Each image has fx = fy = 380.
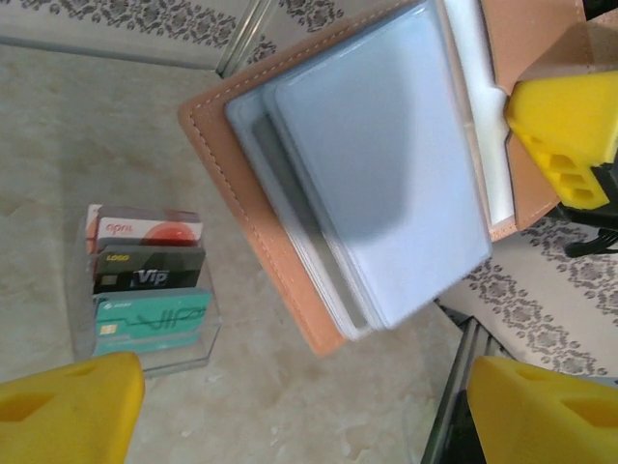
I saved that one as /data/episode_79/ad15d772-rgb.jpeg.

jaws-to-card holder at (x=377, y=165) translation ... right 23 mm, up 39 mm, forward 51 mm
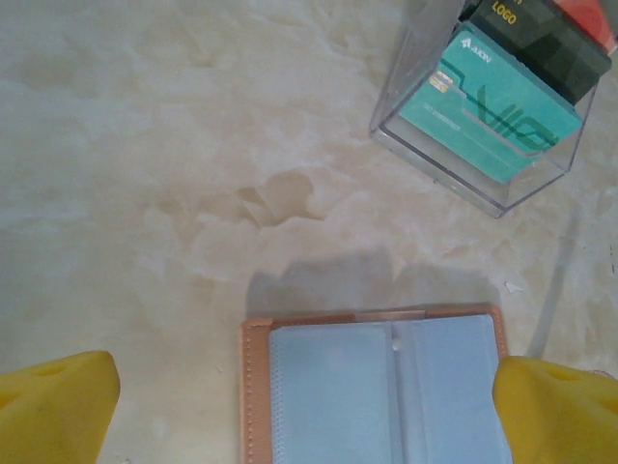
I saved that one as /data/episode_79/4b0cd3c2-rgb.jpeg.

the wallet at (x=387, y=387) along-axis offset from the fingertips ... 62 mm
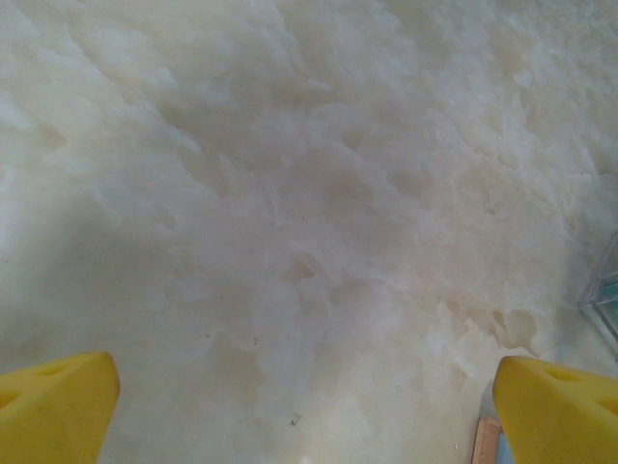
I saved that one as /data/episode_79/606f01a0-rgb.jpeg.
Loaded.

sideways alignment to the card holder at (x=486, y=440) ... right 99 mm
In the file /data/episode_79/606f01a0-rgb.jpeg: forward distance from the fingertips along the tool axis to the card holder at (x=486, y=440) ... 67 mm
